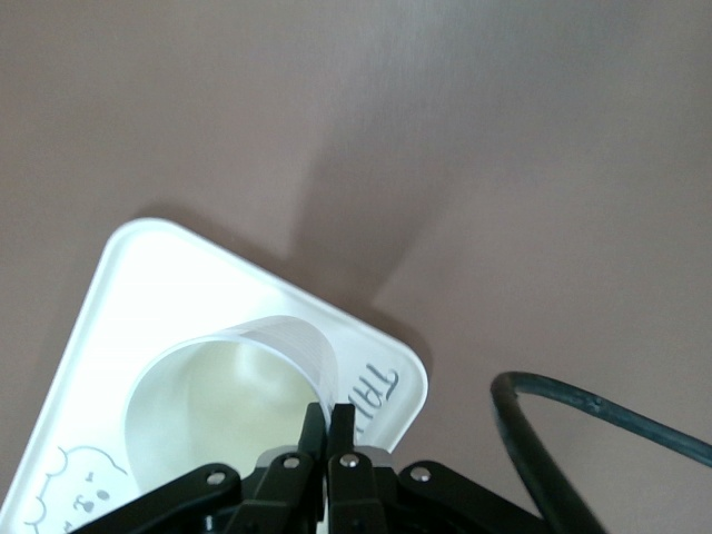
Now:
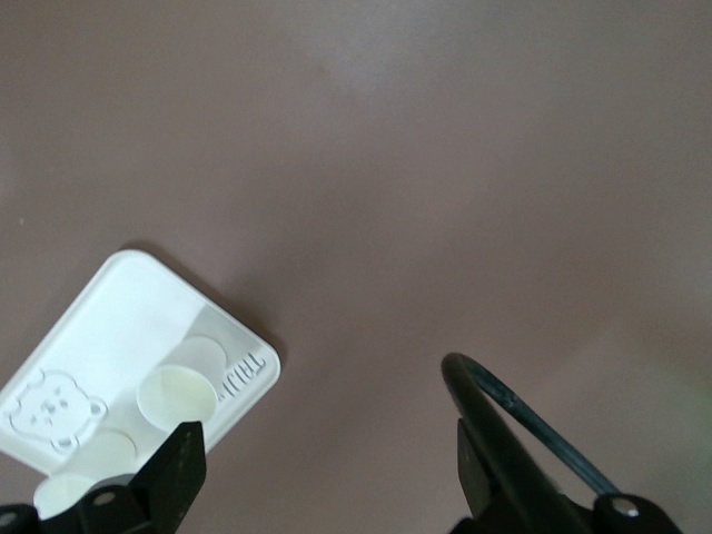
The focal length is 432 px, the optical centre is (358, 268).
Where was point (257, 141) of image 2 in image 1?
out of view
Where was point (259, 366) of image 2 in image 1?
[391, 382]
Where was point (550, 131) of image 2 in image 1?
out of view
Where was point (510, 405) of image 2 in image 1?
on the gripper
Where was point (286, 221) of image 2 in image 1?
[389, 110]
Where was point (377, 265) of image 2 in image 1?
[570, 154]
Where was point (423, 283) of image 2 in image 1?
[663, 169]
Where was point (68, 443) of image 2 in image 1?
out of view
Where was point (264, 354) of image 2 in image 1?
[396, 363]
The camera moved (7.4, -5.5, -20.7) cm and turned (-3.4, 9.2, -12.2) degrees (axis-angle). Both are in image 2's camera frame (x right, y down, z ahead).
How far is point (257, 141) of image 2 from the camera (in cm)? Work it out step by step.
In image 1: out of view, so can't triangulate
Depth ≈ 42.0 cm
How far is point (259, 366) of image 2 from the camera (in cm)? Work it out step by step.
In image 1: (391, 382)
Lens distortion: small
Without the rotation = (391, 382) rotated by (3.4, -9.2, 12.2) degrees = (300, 353)
Shift in x = 300 - 259 = 41 px
Pixels from centre = 300 - 358 = -58 px
Depth = (focal length · move right - pixels from centre · move ahead) / shift = (432 · 7.4 - (-58) · (-20.7)) / 41 = (3196.8 - 1200.6) / 41 = 1996.2 / 41 = 48.7 cm
